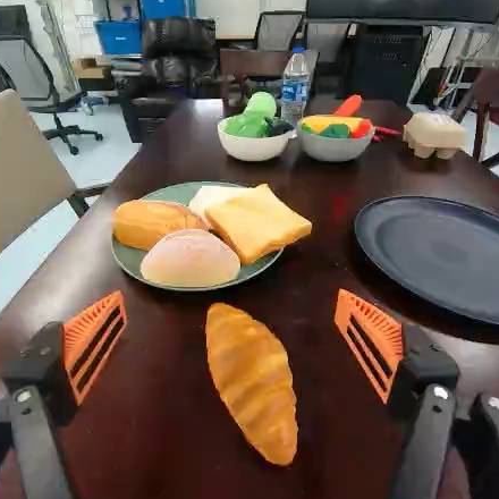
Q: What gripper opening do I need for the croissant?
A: 2.4 inches
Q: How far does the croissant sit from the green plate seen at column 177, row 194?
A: 14.2 inches
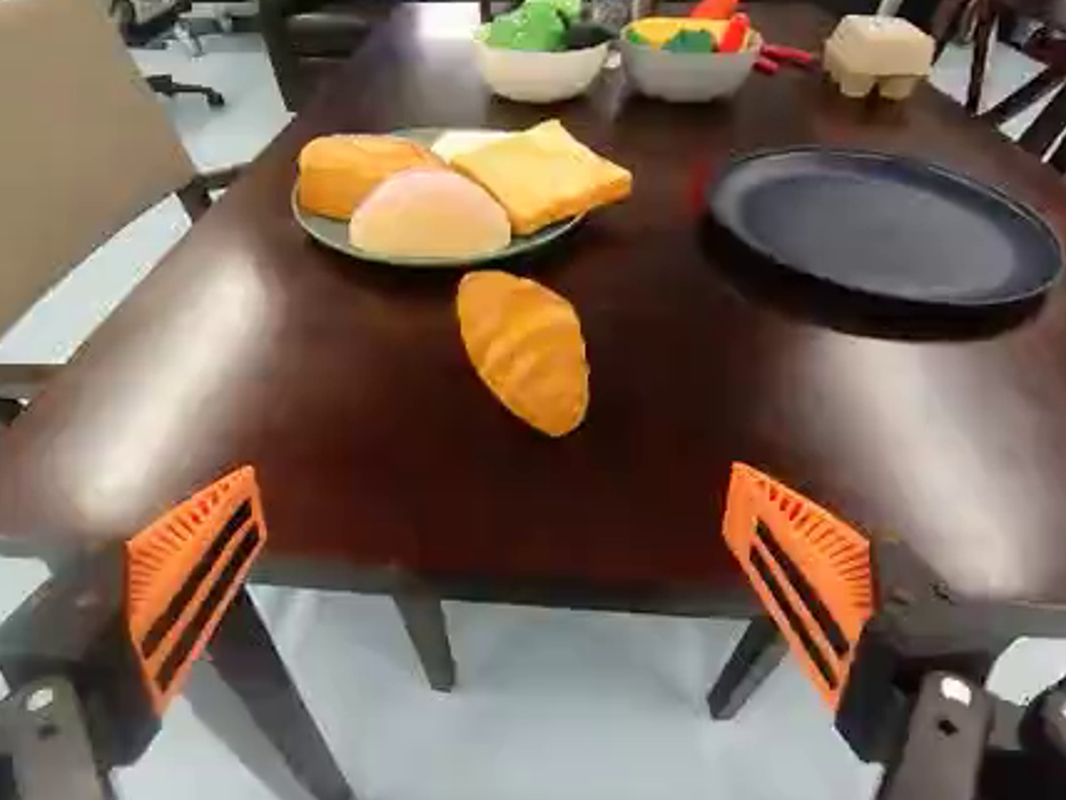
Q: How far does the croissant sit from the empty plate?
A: 14.6 inches
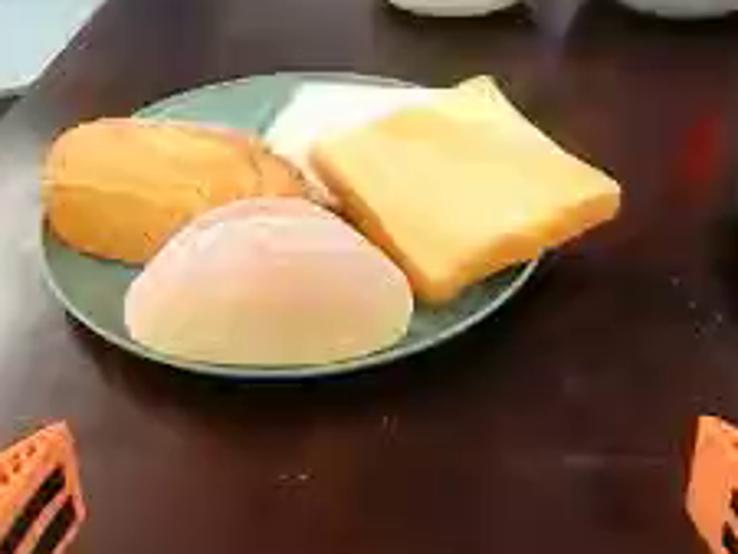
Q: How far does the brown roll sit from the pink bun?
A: 3.7 inches
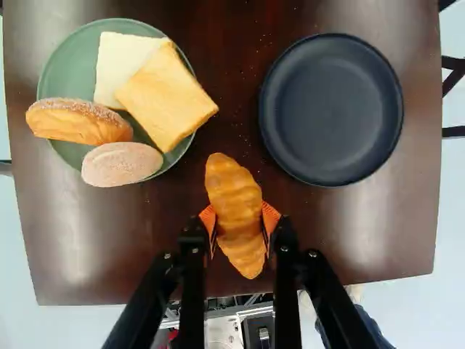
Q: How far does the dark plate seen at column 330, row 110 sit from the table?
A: 9.0 inches
